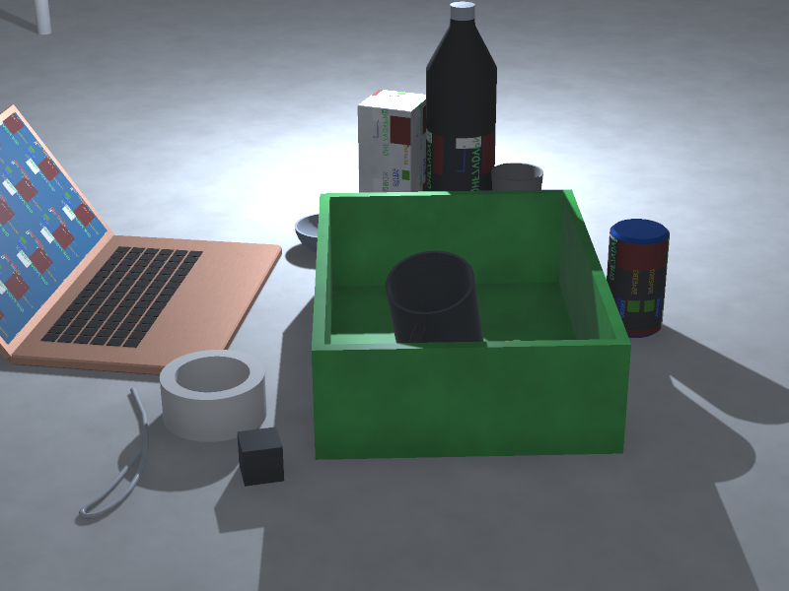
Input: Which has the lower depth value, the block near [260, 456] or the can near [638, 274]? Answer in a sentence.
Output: Of the block near [260, 456] and the can near [638, 274], nearest the camera position is the block.
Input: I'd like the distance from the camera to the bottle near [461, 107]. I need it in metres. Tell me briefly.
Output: The scene depth at the bottle near [461, 107] is 1.74 meters.
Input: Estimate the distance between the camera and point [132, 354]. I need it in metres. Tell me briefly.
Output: The range from the camera to point [132, 354] is 1.55 meters.
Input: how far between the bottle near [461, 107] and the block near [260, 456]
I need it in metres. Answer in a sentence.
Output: The bottle near [461, 107] and the block near [260, 456] sit about 0.60 meters from each other.
